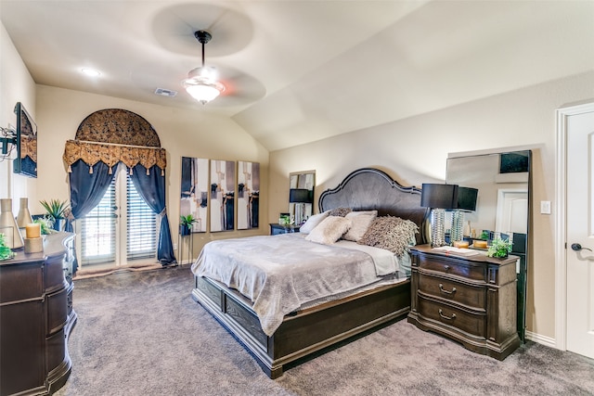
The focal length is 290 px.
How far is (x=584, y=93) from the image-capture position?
249 cm

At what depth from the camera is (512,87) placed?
9.55ft

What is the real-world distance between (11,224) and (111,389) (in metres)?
1.41

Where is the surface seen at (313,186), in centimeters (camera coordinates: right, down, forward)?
(32, -22, 558)

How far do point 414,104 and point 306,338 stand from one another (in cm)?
308

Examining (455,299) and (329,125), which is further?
(329,125)

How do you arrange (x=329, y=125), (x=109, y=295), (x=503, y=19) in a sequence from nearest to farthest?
(x=503, y=19) → (x=109, y=295) → (x=329, y=125)

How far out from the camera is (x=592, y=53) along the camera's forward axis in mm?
2357

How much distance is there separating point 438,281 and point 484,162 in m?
1.38

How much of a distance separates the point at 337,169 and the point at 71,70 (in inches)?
164

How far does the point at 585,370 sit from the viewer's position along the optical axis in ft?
7.57

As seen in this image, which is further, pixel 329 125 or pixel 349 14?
pixel 329 125

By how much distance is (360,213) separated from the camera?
406 centimetres

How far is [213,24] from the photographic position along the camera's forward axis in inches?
110

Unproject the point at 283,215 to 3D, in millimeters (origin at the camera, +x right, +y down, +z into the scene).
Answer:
(-279, 365, 5938)

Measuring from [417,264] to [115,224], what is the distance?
4.94 m

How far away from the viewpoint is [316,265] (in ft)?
8.59

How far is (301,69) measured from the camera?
3.77 metres

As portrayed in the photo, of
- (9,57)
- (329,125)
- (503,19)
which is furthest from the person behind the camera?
(329,125)

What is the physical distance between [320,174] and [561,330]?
12.6 feet

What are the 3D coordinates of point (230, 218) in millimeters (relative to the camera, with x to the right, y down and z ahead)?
(-1441, 443, 6223)

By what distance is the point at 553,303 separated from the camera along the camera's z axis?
2.67 m

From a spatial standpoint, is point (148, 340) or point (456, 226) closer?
point (148, 340)
